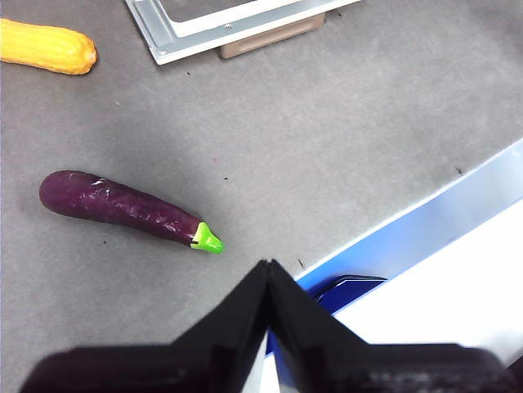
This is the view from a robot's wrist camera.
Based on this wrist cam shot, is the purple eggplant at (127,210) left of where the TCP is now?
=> yes
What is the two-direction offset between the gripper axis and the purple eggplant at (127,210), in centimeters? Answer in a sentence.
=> The gripper should go 12 centimeters to the left and 5 centimeters down.
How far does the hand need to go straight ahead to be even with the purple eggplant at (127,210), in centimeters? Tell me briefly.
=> 19 centimeters more.
